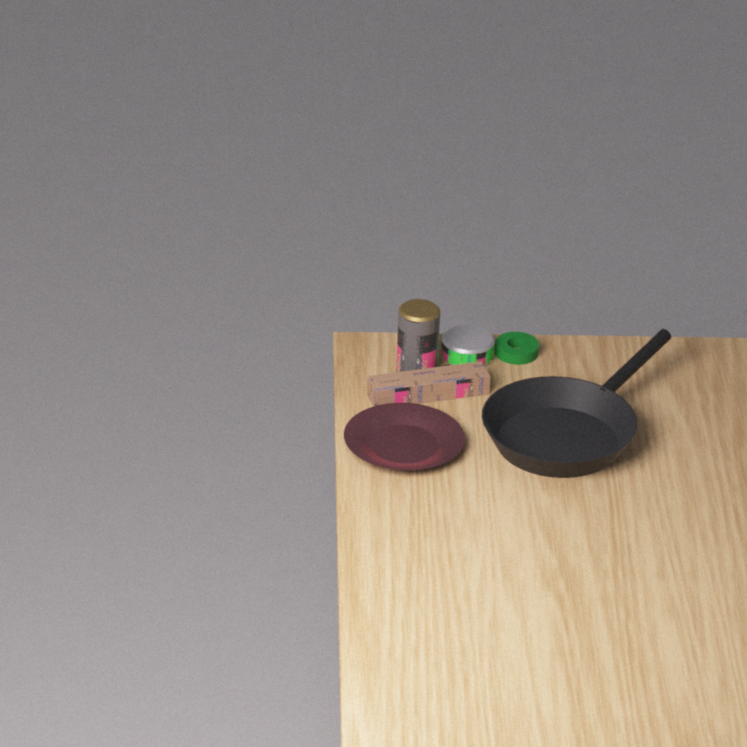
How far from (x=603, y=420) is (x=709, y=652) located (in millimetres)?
583

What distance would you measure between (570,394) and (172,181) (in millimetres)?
2489

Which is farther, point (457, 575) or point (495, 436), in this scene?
point (495, 436)

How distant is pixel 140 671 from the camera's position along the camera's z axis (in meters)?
5.453

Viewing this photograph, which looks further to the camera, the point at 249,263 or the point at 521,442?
the point at 249,263

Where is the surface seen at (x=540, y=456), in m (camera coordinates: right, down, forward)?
(0.256, 0.126, 4.569)

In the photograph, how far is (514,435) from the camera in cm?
461.6

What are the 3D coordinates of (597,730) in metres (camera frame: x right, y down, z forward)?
(0.302, 0.481, 4.027)

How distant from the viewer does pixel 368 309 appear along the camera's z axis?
6541 mm

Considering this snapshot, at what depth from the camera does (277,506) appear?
5.904 m

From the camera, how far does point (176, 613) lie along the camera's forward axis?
18.375 feet

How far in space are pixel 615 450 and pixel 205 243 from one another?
2333mm

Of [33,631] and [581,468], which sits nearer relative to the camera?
[581,468]

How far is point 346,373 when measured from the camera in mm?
4757

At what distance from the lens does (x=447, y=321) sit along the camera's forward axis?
6509mm

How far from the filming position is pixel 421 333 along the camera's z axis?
15.364ft

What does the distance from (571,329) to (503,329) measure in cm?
14.8

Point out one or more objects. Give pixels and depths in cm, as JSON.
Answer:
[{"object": "can", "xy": [467, 345], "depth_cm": 477.2}]
